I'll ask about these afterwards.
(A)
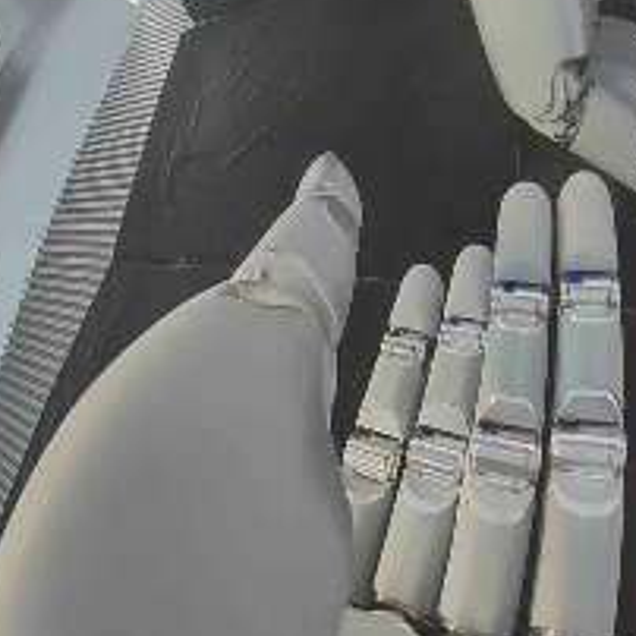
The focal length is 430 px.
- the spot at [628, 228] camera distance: 0.66 m
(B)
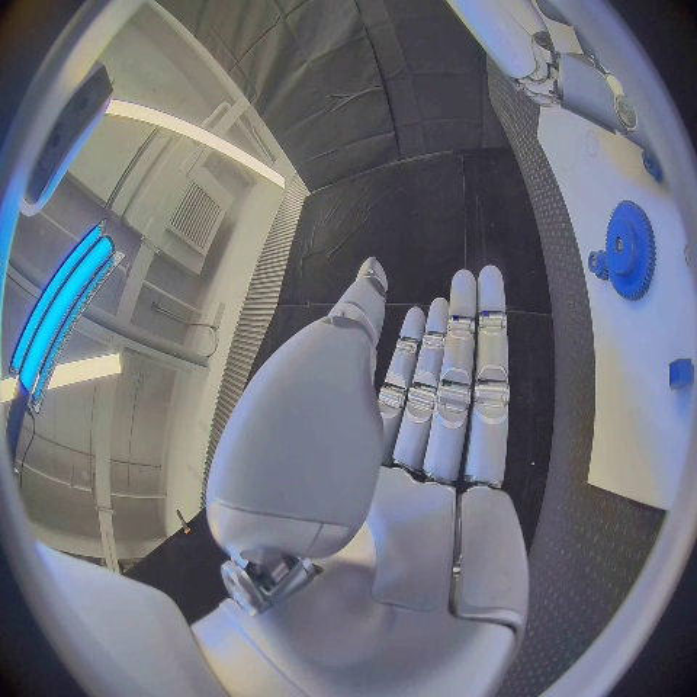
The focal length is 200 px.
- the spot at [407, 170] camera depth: 0.90 m
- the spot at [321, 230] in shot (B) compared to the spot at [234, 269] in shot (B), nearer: the spot at [321, 230] in shot (B)
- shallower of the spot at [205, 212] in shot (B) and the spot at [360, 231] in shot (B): the spot at [360, 231] in shot (B)
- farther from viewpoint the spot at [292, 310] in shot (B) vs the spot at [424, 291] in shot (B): the spot at [292, 310] in shot (B)
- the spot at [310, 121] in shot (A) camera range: 0.99 m
